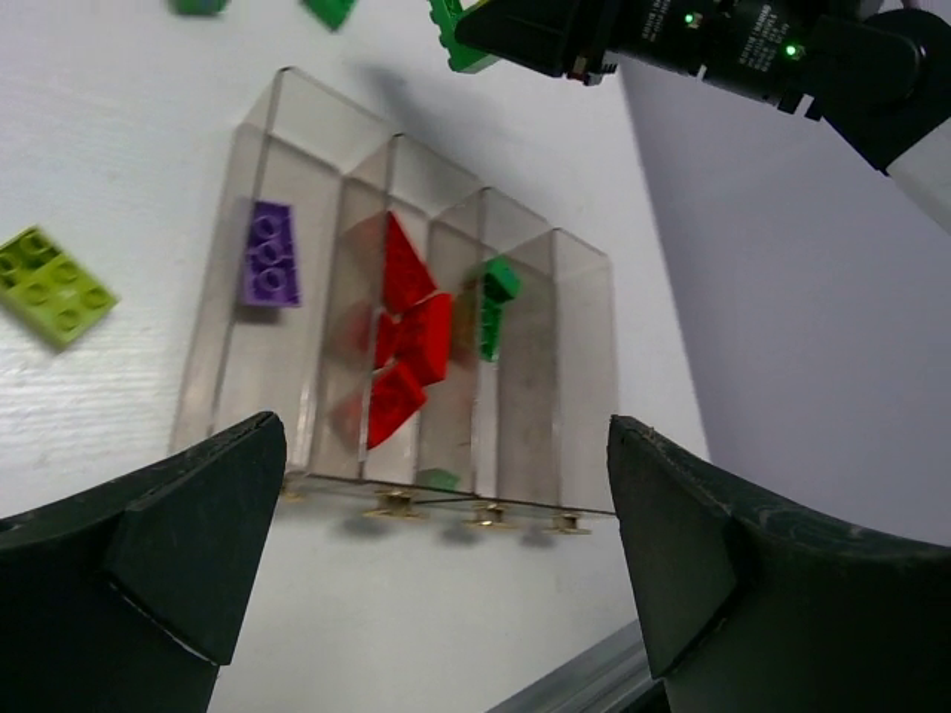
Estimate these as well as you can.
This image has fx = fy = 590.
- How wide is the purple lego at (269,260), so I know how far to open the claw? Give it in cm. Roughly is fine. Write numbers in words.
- Three centimetres.
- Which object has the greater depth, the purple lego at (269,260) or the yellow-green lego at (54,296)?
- The purple lego.
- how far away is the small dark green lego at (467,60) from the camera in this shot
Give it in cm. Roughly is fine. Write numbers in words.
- Forty centimetres.
